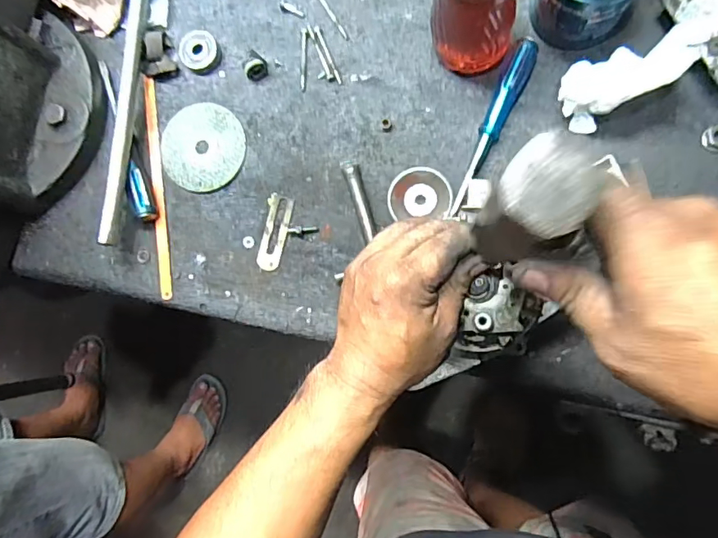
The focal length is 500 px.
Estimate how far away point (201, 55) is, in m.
0.57
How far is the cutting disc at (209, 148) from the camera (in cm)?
57.7
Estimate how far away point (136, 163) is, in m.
0.56
